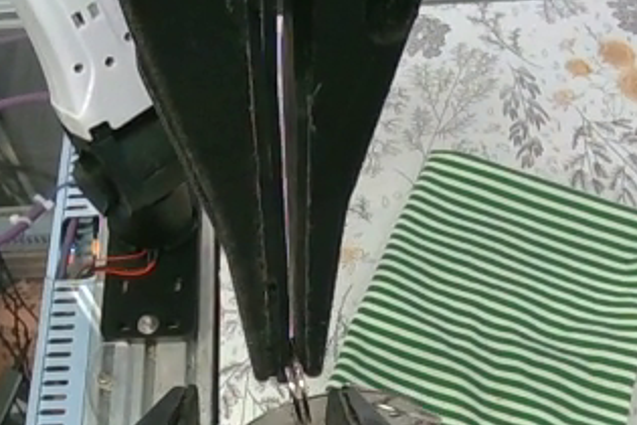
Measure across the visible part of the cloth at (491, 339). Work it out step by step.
Real size ≈ 18.9 cm
Edge pixels: (364, 299), (634, 385)
Apparent size = sqrt((634 - 364)^2 + (385 - 299)^2) = 283 px
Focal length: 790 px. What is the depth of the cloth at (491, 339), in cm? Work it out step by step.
Distance = focal length * real size / apparent size = 790 * 18.9 / 283 = 52.8 cm
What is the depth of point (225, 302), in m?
0.587
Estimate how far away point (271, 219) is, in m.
0.137
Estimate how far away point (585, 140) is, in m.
0.638
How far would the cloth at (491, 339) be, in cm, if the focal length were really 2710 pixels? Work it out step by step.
Distance = focal length * real size / apparent size = 2710 * 18.9 / 283 = 181.0 cm
